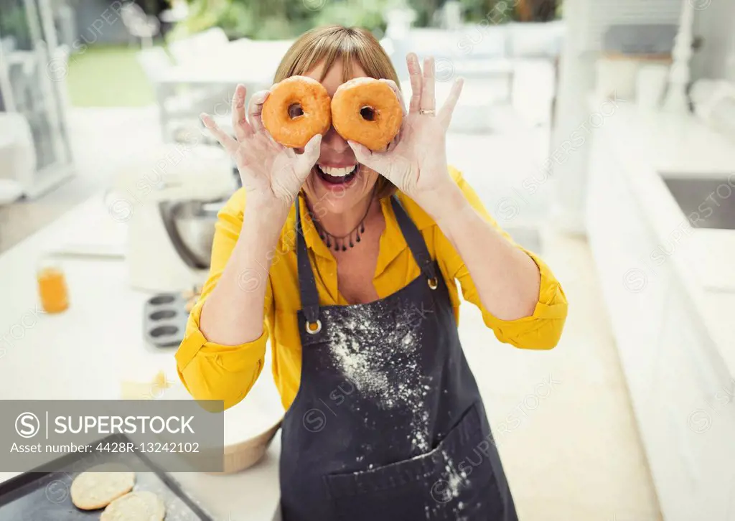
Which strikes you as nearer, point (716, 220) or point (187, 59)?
point (716, 220)

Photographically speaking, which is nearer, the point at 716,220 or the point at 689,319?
the point at 689,319

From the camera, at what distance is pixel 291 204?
42.0 inches

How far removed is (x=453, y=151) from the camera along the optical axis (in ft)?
19.5

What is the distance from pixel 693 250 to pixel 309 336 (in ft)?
3.64

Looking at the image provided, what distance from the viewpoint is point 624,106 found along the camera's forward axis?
10.9ft

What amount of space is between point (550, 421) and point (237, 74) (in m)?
4.17

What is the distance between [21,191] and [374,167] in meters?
4.65

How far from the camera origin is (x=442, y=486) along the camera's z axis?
1.15 meters

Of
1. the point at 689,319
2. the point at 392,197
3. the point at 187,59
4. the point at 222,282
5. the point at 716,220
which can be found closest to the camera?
the point at 222,282

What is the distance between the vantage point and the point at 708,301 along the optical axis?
55.5 inches

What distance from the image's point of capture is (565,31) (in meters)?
3.76

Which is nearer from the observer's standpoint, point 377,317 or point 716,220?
point 377,317

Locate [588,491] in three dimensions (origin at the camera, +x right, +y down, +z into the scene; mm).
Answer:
(726, 762, 2115)

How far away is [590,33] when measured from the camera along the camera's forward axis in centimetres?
364

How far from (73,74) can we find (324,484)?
11.2 metres

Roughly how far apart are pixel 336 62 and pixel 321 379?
1.78ft

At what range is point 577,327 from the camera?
3031 millimetres

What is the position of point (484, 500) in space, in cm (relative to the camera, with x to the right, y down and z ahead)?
(22, 45, 120)

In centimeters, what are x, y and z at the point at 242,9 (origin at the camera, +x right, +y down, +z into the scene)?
(-180, -363, 931)

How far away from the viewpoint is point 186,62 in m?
6.03

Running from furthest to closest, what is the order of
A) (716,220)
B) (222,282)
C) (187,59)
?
(187,59), (716,220), (222,282)

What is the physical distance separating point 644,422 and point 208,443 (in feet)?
5.27
